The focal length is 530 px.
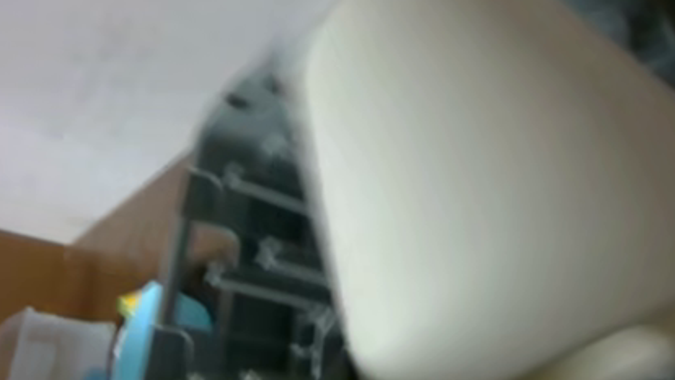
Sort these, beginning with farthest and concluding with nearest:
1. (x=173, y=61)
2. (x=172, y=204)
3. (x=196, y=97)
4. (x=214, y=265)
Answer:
(x=172, y=204) > (x=196, y=97) > (x=173, y=61) > (x=214, y=265)

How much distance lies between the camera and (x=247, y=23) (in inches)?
18.12

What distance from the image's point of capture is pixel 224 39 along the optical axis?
48.6 cm

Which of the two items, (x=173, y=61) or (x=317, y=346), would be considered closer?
(x=317, y=346)

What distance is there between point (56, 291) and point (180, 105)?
0.82m

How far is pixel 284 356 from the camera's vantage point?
325mm

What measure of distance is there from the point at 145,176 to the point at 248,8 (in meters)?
0.44

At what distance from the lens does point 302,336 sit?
0.32 metres

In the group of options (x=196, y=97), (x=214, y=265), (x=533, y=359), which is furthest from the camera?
(x=196, y=97)

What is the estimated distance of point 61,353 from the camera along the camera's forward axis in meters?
0.66

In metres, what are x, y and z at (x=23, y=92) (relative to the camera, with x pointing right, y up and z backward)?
(-0.353, 0.110, -0.620)

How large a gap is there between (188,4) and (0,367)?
72.9 centimetres

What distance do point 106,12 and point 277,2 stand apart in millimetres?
157

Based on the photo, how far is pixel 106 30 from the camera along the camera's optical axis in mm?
495

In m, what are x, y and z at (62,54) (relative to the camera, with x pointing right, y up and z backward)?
(-0.270, 0.134, -0.541)

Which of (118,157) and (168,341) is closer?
(168,341)

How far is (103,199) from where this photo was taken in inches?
36.60

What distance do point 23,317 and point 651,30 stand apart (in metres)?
0.72

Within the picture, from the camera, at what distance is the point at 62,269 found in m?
1.23

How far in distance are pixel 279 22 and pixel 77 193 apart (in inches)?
24.56

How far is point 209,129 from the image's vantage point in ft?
1.09

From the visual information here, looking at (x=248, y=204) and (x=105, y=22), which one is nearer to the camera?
(x=248, y=204)

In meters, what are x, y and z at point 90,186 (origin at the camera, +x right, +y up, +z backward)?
(-0.395, 0.005, -0.877)
